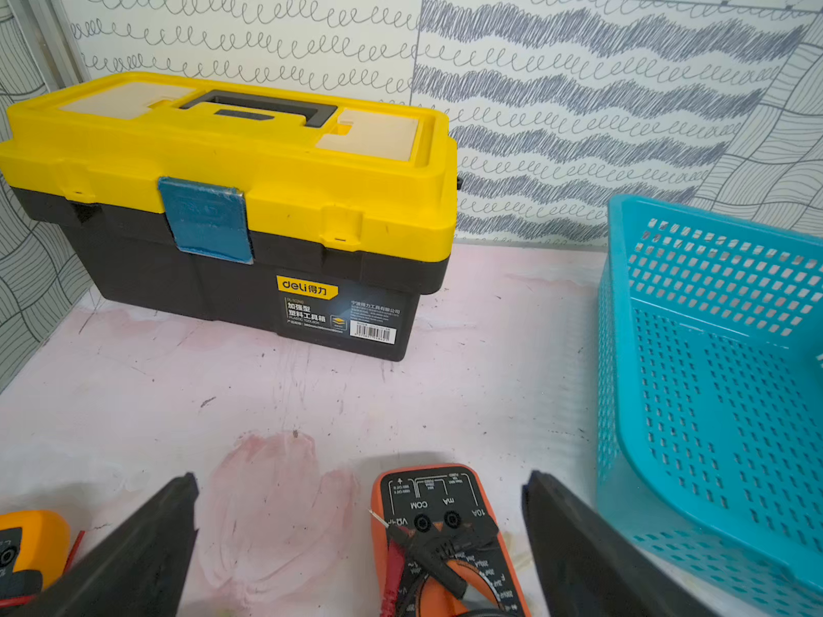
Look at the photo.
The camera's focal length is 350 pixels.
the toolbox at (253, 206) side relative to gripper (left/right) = left
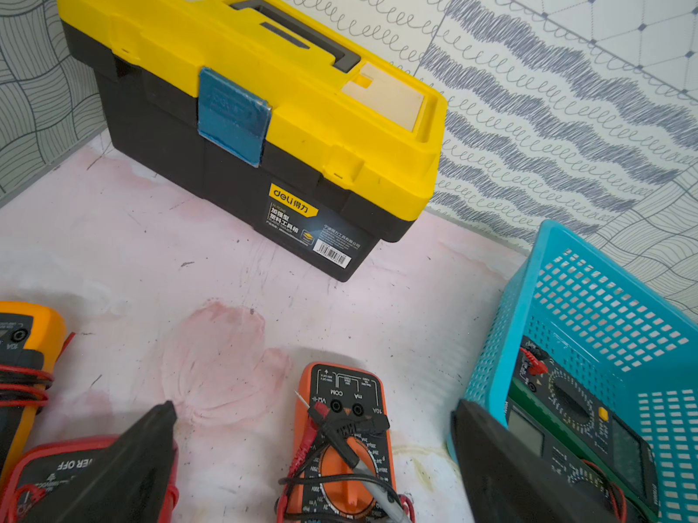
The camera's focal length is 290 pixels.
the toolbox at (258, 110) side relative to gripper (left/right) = left
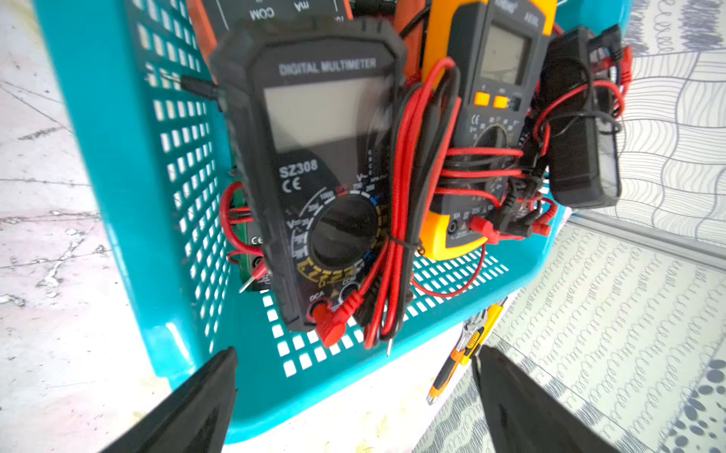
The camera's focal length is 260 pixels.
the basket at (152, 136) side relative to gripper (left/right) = left
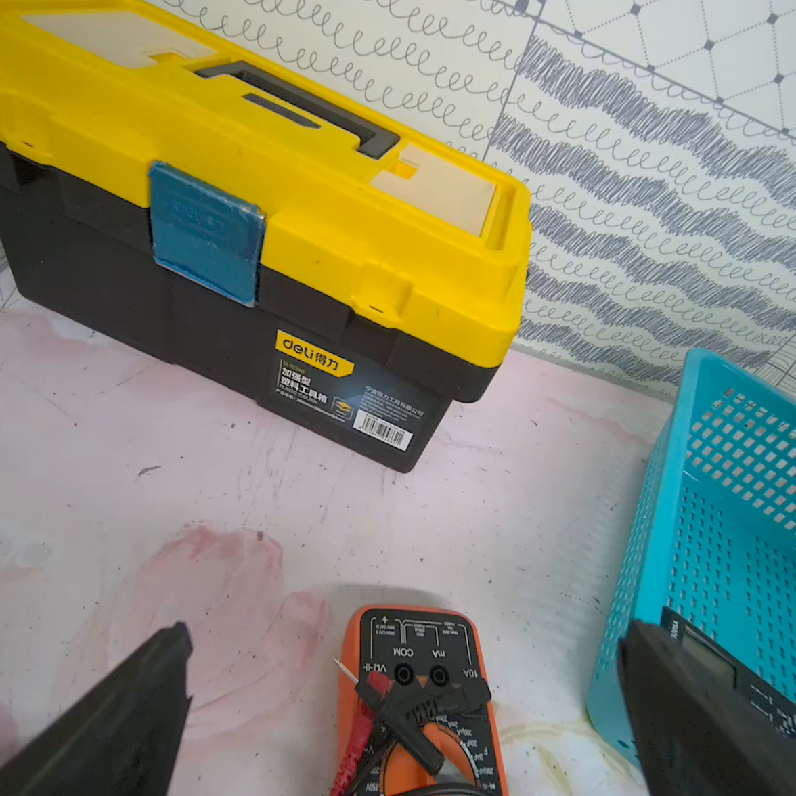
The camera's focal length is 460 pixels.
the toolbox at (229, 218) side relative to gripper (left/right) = left
